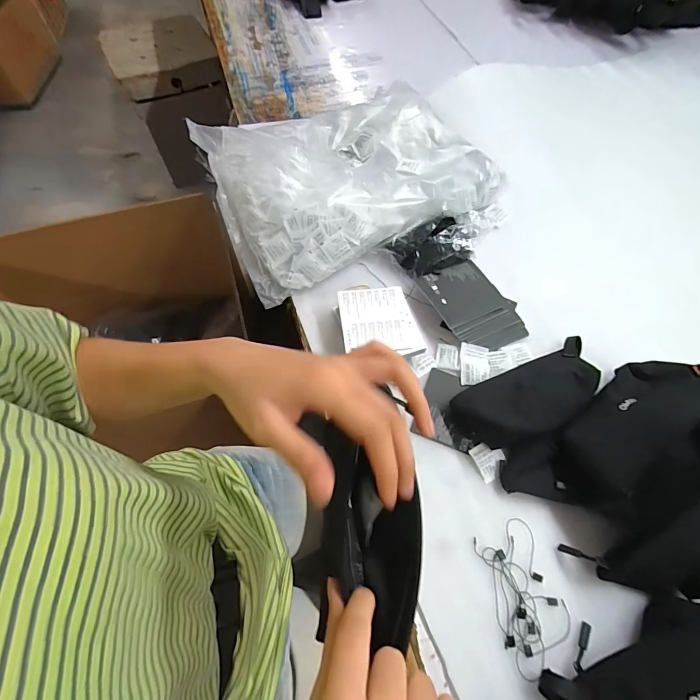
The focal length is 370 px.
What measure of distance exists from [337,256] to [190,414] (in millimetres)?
484

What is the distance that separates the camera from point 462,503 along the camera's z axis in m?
0.44

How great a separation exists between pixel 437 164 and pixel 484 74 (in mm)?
398

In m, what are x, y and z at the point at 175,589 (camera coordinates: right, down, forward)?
(-0.125, 0.172, 0.269)

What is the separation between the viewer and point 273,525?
456mm

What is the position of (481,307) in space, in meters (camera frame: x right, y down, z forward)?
(0.190, -0.062, 0.540)

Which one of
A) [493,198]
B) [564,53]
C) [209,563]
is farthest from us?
[564,53]

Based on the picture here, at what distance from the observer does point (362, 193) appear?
584 millimetres

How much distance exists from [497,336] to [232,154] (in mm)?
520

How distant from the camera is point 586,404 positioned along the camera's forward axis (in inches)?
17.87

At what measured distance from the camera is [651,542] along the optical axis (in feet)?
1.20

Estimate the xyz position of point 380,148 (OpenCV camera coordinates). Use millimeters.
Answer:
(55, -361, 670)

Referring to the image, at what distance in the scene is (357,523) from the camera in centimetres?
28.1

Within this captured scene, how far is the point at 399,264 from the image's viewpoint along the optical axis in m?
0.60

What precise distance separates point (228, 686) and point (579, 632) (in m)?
0.35

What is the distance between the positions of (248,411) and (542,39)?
4.868 feet

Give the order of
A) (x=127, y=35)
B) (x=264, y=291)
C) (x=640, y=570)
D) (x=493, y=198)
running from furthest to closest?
(x=127, y=35)
(x=493, y=198)
(x=264, y=291)
(x=640, y=570)

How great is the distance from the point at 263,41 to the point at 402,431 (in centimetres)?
118.6

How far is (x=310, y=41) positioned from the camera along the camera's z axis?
3.290ft

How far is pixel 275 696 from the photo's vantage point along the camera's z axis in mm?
397

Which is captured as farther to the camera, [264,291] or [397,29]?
[397,29]

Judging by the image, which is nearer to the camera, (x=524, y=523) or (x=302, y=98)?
(x=524, y=523)

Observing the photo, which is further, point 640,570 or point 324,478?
point 640,570
